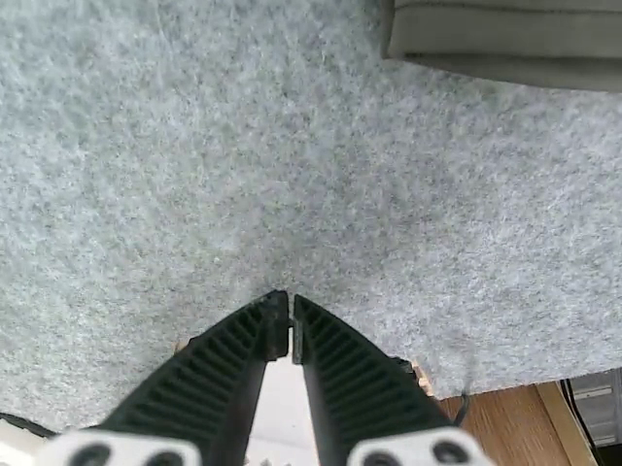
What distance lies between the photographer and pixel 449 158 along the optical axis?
182 millimetres

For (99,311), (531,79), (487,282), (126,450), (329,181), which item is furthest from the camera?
(99,311)

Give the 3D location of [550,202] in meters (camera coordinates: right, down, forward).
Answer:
(0.100, -0.013, 0.191)

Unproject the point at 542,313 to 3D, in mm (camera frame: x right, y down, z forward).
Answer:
(113, 40, 223)

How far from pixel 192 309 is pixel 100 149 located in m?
0.09

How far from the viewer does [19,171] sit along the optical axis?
0.644 feet

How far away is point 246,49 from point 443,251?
12.3cm

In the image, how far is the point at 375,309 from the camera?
0.747 ft

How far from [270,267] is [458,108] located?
11.2 centimetres

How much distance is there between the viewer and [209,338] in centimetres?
10.7

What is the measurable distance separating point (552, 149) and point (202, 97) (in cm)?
14.2

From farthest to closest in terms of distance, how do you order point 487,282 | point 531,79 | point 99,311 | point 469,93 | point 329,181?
1. point 99,311
2. point 487,282
3. point 329,181
4. point 469,93
5. point 531,79

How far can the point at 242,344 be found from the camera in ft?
0.36

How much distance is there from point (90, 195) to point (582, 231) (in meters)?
0.22

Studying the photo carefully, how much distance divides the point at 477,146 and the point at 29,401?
1.026ft

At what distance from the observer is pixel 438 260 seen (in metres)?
0.21

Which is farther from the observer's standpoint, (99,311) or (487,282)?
(99,311)

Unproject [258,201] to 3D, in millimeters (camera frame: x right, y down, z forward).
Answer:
(-28, -14, 197)

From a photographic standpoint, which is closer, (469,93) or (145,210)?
(469,93)

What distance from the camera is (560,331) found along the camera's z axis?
0.753ft

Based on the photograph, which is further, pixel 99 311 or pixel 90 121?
pixel 99 311

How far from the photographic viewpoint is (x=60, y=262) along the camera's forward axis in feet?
0.73

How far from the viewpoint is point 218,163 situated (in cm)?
18.9
